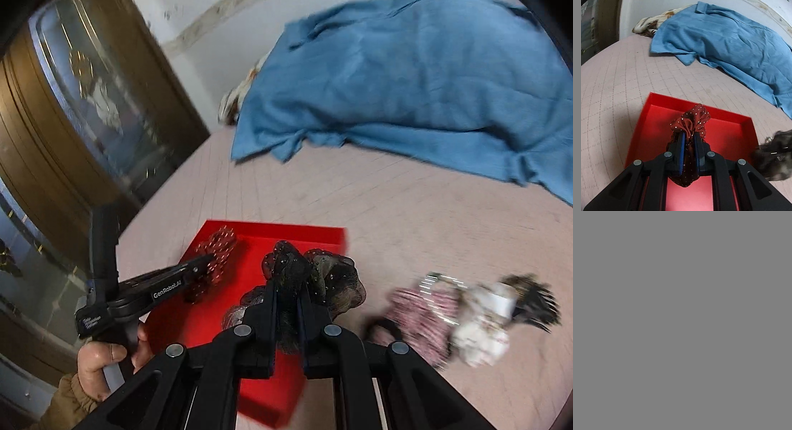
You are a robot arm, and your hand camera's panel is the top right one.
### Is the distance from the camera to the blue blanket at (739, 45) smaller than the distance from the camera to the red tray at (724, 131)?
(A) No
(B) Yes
A

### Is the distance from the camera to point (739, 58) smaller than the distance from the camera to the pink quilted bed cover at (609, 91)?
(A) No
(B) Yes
A

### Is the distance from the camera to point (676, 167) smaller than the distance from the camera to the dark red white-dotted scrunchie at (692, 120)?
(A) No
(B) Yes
B

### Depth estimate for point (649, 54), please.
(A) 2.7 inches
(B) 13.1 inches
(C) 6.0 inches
B

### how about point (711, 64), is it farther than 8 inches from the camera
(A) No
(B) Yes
B

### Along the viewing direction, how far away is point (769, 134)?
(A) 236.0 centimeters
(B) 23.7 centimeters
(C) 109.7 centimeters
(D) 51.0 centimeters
B

